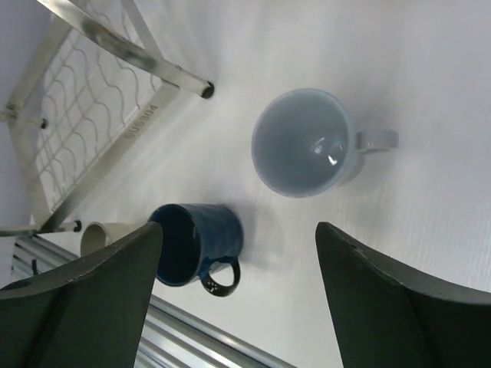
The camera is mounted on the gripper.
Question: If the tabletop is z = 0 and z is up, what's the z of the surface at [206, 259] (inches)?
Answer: approx. 3 inches

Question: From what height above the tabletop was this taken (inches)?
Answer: approx. 12 inches

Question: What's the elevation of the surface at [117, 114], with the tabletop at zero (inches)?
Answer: approx. 2 inches

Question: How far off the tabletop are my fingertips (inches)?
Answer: approx. 7 inches

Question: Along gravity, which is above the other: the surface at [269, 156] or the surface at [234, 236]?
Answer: the surface at [269, 156]

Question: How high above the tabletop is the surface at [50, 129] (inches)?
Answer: approx. 2 inches

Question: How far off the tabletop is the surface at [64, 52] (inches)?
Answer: approx. 2 inches

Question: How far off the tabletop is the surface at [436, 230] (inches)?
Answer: approx. 0 inches

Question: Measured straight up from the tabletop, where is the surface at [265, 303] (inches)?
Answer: approx. 0 inches

